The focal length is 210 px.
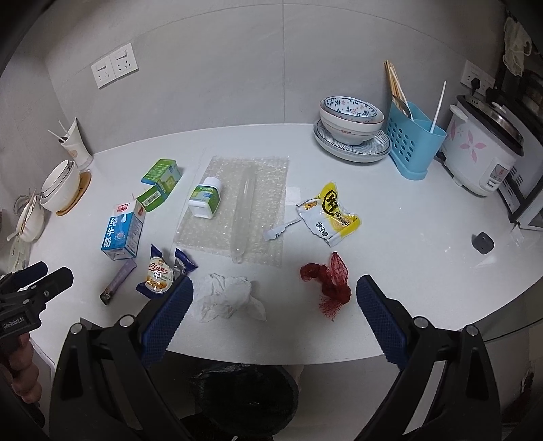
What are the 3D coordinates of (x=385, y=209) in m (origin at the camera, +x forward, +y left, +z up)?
(0.362, -0.207, 0.024)

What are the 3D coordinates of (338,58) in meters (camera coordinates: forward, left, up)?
(0.366, -0.145, 0.384)

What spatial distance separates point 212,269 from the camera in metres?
0.31

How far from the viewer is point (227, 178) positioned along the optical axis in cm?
41.0

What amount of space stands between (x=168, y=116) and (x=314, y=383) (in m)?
1.23

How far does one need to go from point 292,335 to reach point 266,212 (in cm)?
20.5

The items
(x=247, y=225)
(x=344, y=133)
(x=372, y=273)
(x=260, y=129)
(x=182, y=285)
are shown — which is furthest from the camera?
(x=260, y=129)

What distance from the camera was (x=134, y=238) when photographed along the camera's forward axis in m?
0.32

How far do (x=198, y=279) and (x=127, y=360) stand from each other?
0.882ft

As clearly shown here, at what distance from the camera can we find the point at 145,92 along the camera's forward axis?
0.41 metres

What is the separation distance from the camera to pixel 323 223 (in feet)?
1.10

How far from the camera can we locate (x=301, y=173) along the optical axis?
1.372 feet

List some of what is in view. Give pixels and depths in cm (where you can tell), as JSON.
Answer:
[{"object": "blue utensil caddy", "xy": [412, 143], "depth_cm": 35.7}, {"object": "tissue", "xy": [231, 298], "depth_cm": 27.9}, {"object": "yellow snack bag", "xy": [328, 213], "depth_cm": 34.5}, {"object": "black bin", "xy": [244, 397], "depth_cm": 41.3}, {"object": "rice cooker", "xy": [481, 152]}]

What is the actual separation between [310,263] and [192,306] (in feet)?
0.60

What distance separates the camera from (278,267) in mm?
306

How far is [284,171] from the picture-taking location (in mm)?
419

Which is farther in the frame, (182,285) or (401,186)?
(401,186)

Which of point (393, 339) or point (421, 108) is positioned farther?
point (421, 108)
